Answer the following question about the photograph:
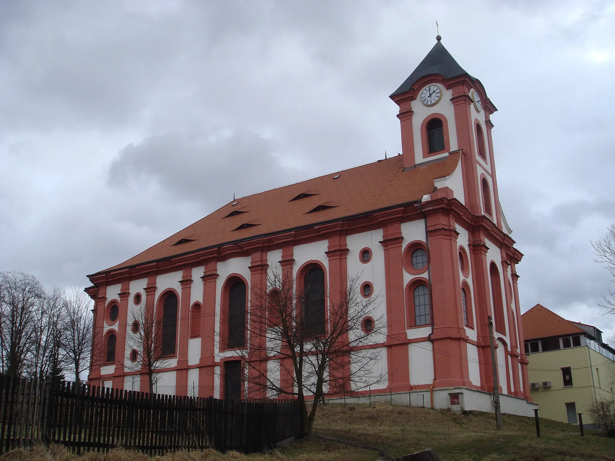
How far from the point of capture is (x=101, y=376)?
145 ft

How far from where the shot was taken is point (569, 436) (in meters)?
24.0

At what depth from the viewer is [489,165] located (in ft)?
137

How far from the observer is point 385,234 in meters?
35.2

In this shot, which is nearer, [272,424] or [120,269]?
[272,424]

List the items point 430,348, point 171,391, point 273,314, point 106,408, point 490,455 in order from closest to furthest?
1. point 106,408
2. point 490,455
3. point 273,314
4. point 430,348
5. point 171,391

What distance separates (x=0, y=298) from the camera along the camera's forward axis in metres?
45.7

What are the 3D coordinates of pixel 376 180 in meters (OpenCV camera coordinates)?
(4.21, -3.07, 40.84)

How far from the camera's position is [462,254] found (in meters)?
35.3

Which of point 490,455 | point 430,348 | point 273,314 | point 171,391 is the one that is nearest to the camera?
point 490,455

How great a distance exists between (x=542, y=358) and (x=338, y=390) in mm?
31344

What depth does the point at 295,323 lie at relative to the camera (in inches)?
1044

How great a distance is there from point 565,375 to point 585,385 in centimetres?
161

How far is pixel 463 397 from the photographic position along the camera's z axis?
30500 millimetres

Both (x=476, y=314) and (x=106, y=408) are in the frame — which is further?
(x=476, y=314)

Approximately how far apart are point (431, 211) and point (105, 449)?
22802mm

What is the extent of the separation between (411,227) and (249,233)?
37.9ft

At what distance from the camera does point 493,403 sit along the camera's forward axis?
32594 mm

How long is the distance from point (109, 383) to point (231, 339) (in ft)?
33.1

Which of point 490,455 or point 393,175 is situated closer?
point 490,455

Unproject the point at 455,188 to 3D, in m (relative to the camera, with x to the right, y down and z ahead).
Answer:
(8.18, -2.35, 36.84)

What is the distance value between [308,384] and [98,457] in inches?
649

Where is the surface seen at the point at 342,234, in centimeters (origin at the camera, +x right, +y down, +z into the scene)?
(192, 21, 3678)
